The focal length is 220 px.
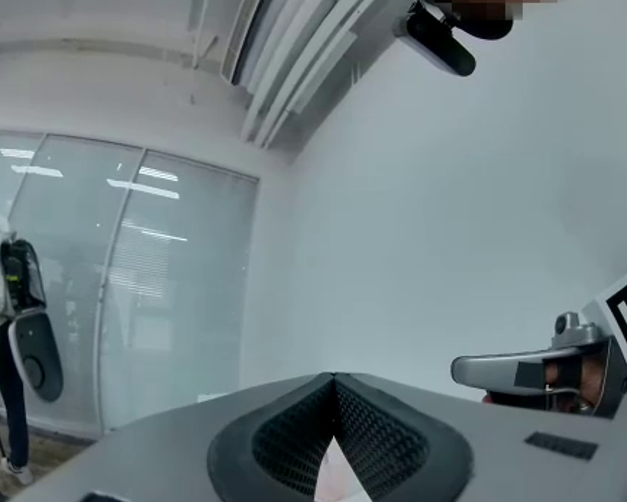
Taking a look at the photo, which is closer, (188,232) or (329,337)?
(329,337)

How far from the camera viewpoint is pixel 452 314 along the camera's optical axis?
553 millimetres

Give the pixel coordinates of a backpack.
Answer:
[20, 277]

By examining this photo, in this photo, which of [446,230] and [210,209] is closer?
[446,230]

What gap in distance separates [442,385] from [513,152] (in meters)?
0.717

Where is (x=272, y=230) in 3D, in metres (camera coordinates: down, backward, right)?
(-0.191, -2.034, -0.379)

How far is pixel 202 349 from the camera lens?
1.538 meters

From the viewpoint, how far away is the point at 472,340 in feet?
1.569

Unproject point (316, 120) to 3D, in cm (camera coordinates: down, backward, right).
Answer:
(-146.2, -227.5, 1.5)

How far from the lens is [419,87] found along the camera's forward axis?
0.818 meters

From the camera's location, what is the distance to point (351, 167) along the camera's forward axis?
47.90 inches

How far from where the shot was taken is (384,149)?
97.5 centimetres

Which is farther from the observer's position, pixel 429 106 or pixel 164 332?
pixel 164 332

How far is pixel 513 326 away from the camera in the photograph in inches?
15.48

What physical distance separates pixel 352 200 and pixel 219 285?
126.5 cm

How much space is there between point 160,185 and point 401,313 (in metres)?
2.008

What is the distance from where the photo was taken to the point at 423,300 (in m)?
0.654

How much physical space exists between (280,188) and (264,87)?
0.935m
